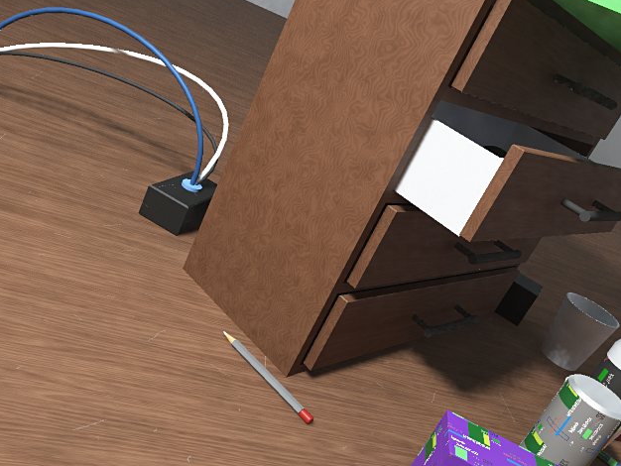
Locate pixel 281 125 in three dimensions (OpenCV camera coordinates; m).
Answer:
(-0.031, -0.112, 0.665)

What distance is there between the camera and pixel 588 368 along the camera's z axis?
1.052 meters

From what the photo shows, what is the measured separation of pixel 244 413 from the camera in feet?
1.936

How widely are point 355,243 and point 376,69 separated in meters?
0.163

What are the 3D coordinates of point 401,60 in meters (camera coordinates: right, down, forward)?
(0.082, -0.155, 0.571)

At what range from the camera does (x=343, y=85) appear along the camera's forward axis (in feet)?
2.009

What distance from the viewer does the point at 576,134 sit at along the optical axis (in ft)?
2.791

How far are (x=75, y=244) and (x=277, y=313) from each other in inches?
9.56

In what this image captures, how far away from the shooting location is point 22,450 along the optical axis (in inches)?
17.92

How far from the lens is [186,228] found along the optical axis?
84.9 cm

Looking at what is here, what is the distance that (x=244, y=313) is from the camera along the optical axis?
0.705 m

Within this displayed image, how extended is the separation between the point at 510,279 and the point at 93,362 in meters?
0.649

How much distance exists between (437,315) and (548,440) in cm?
22.3

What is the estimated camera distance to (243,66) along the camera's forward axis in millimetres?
2030

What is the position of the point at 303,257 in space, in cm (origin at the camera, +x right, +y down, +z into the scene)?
(-0.8, 2.5, 64.9)

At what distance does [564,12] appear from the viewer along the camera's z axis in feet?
2.063
